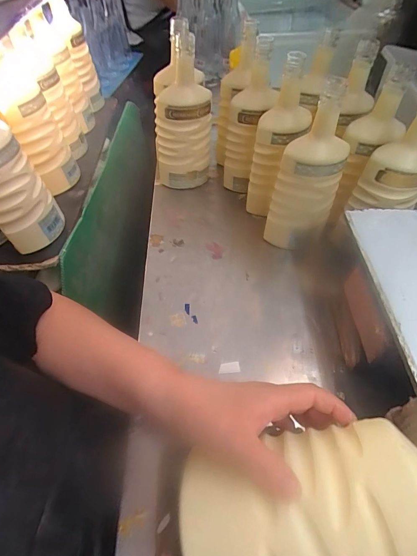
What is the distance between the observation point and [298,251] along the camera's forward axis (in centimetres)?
55.0

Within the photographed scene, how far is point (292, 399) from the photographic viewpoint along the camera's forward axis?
248 millimetres

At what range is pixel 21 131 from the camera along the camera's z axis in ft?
1.67

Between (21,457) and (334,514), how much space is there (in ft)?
0.73

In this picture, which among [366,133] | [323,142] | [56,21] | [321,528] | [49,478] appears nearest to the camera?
[321,528]

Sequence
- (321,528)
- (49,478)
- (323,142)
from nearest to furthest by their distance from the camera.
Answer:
1. (321,528)
2. (49,478)
3. (323,142)

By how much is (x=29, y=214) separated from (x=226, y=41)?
70.1cm

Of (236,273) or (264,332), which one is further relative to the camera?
(236,273)

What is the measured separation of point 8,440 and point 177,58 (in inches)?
19.59

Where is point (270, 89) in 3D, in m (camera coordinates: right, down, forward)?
(0.100, -0.302, 0.499)

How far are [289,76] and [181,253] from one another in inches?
12.39

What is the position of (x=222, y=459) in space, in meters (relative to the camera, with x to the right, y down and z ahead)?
(0.011, 0.133, 0.226)

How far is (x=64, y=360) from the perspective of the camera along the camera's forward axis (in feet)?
1.00

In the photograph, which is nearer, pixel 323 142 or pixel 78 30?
pixel 323 142

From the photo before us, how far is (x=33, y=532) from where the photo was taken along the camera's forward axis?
0.22 metres

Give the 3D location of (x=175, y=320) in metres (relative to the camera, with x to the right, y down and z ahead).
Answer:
(-0.047, 0.063, 0.456)

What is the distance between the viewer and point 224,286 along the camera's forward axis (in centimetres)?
50.8

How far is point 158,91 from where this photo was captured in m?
0.55

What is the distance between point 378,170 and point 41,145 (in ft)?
1.75

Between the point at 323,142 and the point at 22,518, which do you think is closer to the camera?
the point at 22,518

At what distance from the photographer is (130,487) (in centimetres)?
33.2

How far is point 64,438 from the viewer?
268 mm

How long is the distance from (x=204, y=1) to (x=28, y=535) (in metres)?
0.92
